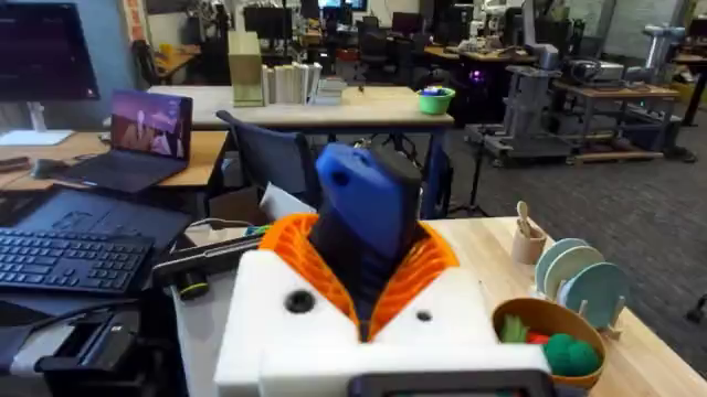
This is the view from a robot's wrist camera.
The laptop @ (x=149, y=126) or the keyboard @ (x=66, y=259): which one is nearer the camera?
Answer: Should be the keyboard.
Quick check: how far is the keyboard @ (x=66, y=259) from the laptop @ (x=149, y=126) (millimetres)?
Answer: They're about 861 mm apart.
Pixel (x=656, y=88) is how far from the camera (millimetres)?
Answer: Looks like 4159 mm.
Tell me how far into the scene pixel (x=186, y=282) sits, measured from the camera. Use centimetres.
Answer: Estimated at 27.1 cm.
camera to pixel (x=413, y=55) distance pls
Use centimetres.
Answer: Maybe 533.0 cm.
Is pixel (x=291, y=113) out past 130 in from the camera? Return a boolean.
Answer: False
